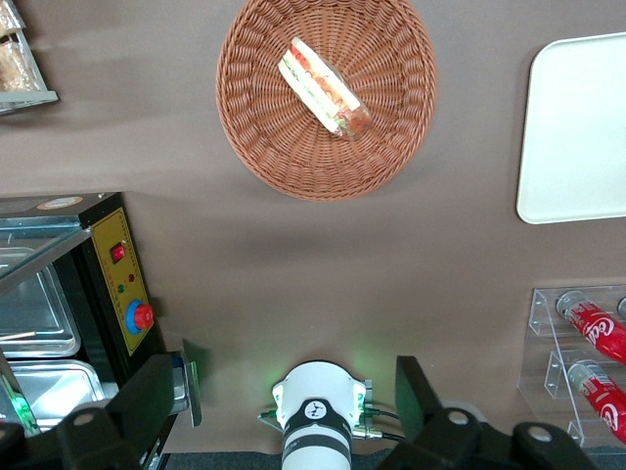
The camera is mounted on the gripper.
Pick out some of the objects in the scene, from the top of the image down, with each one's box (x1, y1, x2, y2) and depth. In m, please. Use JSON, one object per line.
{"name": "brown wicker basket", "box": [216, 0, 436, 201], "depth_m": 0.513}
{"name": "gray display rack", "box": [0, 0, 59, 115], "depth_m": 0.533}
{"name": "white rectangular tray", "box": [517, 33, 626, 224], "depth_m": 0.578}
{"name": "plastic-wrapped bread", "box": [278, 37, 372, 138], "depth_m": 0.455}
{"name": "black toaster oven", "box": [0, 193, 198, 455], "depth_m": 0.580}
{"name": "metal tray", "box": [0, 247, 80, 358], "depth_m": 0.594}
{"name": "clear acrylic bottle rack", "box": [518, 285, 626, 454], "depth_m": 0.710}
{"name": "red soda bottle", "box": [557, 291, 626, 364], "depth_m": 0.575}
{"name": "metal tray", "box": [10, 359, 104, 431], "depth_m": 0.656}
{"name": "red soda bottle", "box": [567, 360, 626, 444], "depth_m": 0.598}

